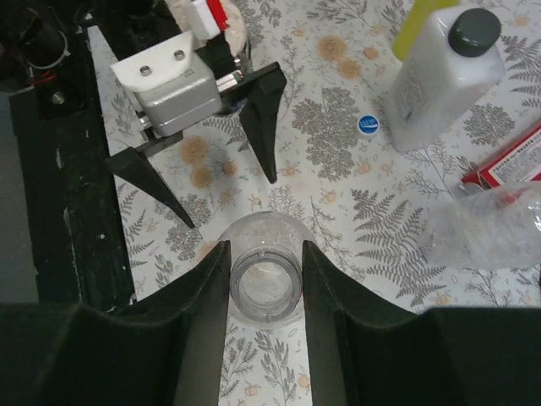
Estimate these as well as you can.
Find the distance between the white bottle at pixel 444,80 and the camera.
I'd say 11.1 in.
From where this photo was taken, how far away is the surface at 295,326?
It's about 15.5 in away.
How far is the surface at 269,292 from me, looking through this camera?
It's 5.9 in away.
I need to know which is nearer the camera, the surface at 173,79 or the surface at 416,255.
Going with the surface at 173,79.
Need the farther of the surface at 325,367 and the surface at 521,151 from the camera.
The surface at 521,151.
